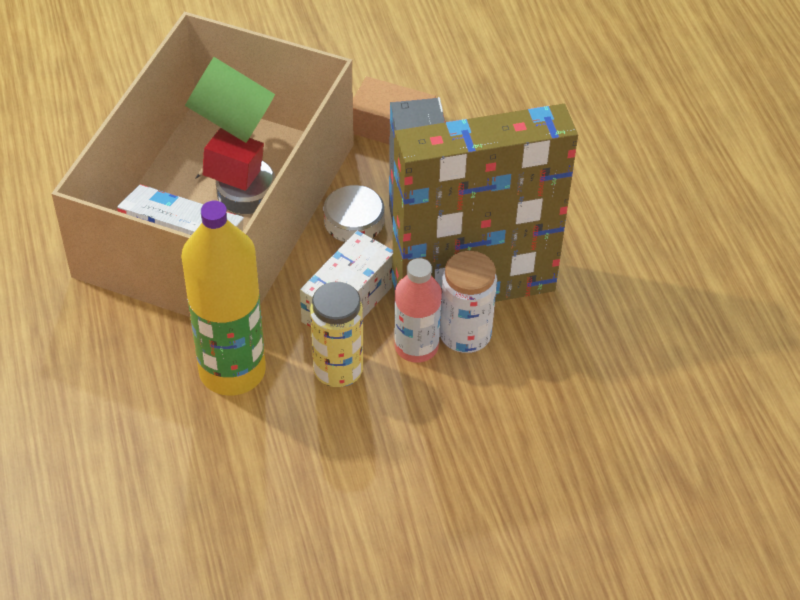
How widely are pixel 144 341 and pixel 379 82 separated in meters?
0.541

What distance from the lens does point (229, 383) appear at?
2008mm

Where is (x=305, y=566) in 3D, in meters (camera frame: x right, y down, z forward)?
(-0.113, 0.319, 1.876)

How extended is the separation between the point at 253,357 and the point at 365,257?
8.41 inches

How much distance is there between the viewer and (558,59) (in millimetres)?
2433

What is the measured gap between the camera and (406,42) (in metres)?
2.452

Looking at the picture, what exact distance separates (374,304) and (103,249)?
1.207 feet

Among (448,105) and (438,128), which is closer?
(438,128)

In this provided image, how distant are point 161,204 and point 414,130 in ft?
1.297

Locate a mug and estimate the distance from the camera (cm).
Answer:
(230,99), 212.5 cm

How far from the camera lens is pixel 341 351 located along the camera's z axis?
1973 millimetres

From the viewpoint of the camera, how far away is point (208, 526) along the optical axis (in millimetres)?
1908

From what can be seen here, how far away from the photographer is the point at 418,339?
2.027 m

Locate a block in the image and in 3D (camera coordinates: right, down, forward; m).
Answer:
(232, 159), at (-0.231, -0.194, 2.161)

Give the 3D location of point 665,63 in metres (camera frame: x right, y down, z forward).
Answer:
(0.412, -0.367, 2.431)

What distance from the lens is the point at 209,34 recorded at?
2.244m

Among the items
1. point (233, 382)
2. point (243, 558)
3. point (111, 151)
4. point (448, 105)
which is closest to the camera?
point (243, 558)

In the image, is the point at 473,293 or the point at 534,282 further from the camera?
the point at 534,282

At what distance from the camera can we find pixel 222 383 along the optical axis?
2009 mm
